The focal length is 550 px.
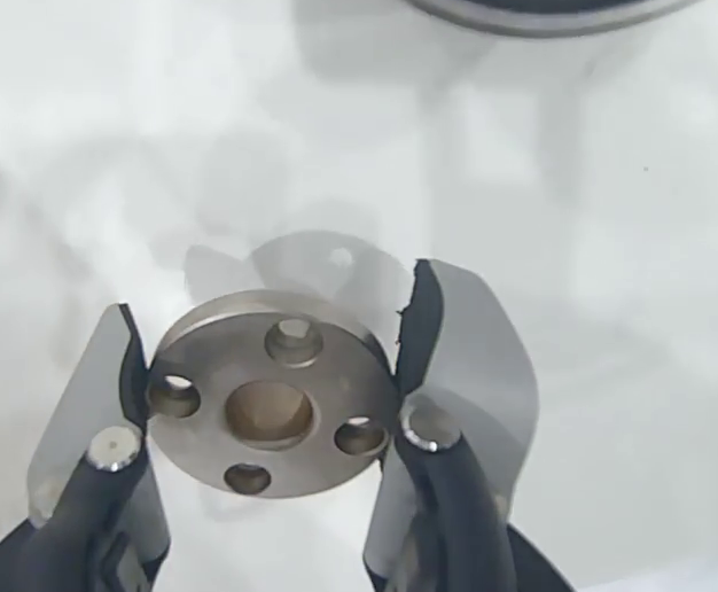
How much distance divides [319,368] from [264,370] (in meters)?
0.011

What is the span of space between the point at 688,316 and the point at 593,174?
0.147 ft

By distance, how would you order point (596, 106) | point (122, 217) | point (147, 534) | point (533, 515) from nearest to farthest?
point (147, 534) → point (596, 106) → point (122, 217) → point (533, 515)

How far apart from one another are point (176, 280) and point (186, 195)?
2.7cm

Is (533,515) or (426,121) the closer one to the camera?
(426,121)

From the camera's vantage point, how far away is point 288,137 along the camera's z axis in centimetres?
12.9

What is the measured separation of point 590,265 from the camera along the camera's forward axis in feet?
0.451

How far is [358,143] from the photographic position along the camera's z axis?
12.8 centimetres

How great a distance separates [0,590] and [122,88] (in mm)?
109

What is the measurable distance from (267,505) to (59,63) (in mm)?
156

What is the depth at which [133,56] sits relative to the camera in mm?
122

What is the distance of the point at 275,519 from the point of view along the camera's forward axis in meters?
0.198

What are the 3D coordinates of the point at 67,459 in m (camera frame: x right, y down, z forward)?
(-0.048, 0.026, 0.081)

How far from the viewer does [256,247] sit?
14.3 centimetres

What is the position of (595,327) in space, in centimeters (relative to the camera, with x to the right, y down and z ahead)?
(5.8, 0.8, 14.6)

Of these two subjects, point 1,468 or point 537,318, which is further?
point 1,468

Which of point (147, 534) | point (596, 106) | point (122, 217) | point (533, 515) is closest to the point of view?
point (147, 534)

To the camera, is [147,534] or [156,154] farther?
[156,154]

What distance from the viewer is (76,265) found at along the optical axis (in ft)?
0.497

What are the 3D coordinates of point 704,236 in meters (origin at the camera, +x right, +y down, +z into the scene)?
(0.076, -0.013, 0.132)

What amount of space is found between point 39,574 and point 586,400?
139 millimetres

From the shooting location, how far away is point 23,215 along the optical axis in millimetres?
145

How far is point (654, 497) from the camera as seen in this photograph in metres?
0.172
